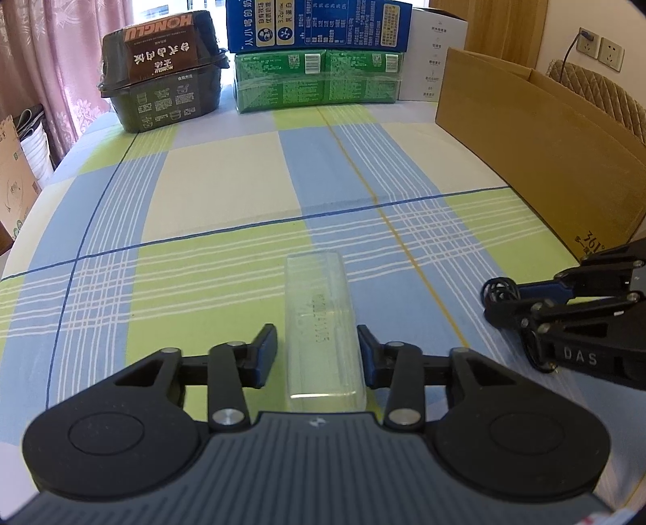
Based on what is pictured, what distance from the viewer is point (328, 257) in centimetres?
14.7

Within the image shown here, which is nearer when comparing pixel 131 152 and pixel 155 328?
pixel 155 328

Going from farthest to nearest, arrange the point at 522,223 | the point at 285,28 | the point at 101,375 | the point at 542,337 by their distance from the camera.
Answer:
the point at 285,28 > the point at 522,223 > the point at 101,375 > the point at 542,337

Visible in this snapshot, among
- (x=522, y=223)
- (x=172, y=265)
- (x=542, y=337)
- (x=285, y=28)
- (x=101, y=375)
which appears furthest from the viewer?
(x=285, y=28)

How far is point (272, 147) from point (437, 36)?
0.366 meters

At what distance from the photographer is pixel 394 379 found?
78 millimetres

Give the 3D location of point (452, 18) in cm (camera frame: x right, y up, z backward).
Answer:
(23.7, 42.0, -36.2)

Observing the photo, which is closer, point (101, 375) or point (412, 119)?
point (101, 375)

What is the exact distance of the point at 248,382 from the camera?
10.0 centimetres

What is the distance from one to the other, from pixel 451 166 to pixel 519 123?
104mm

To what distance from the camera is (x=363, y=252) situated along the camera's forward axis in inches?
9.10

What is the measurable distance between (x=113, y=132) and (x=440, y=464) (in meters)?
0.567

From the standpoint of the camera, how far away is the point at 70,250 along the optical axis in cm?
22.1

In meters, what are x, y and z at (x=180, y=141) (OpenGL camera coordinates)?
(-0.185, 0.158, -0.355)

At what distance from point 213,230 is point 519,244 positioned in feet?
0.923

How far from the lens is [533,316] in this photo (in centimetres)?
14.1

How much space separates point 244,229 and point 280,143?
153 millimetres

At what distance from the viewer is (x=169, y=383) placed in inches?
2.84

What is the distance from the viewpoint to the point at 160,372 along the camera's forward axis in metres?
0.076

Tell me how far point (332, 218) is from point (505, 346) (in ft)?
0.566

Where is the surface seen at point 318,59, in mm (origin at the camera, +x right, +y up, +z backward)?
(2, 290, -372)

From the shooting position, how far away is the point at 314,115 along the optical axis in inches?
16.01
